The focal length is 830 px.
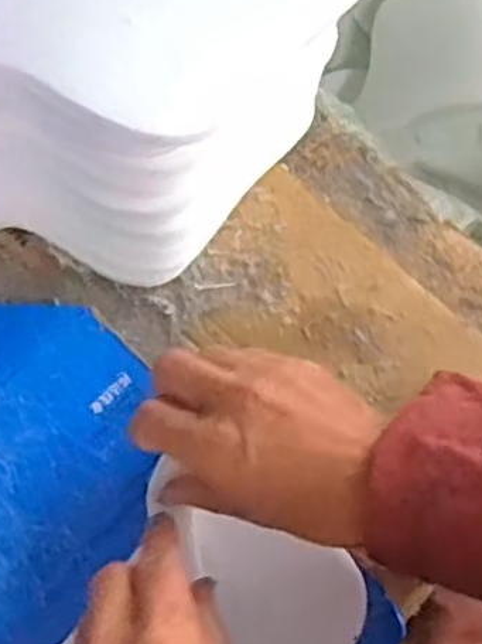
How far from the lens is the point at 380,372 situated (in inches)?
19.26

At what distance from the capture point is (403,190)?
0.537 metres

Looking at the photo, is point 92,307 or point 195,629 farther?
point 92,307

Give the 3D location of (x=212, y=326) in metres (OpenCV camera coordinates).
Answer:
(-0.017, 0.003, 0.487)

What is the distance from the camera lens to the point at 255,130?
508 millimetres

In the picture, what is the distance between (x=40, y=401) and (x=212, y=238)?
5.56 inches

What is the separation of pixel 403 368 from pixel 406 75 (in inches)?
15.91

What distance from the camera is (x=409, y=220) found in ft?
1.734

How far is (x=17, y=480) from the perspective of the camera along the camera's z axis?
1.457 ft

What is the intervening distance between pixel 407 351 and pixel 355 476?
0.154 m

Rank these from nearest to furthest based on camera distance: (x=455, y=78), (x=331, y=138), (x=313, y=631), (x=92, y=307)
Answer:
1. (x=313, y=631)
2. (x=92, y=307)
3. (x=331, y=138)
4. (x=455, y=78)

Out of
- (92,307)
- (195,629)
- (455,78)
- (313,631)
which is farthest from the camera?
(455,78)

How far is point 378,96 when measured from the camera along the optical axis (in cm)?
81.2

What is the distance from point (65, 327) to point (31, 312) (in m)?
0.023

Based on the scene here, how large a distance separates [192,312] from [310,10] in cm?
18.2

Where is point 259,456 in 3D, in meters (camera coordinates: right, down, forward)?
(0.008, 0.058, 0.362)

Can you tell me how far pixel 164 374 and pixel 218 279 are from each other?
0.113m

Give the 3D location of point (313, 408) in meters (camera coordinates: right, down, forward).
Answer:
(0.031, 0.038, 0.372)

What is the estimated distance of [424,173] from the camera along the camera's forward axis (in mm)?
788

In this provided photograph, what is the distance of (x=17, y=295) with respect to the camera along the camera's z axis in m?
0.479

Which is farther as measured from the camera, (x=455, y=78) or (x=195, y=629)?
(x=455, y=78)

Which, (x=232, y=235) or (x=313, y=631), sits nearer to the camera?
(x=313, y=631)

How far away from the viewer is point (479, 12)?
0.759m
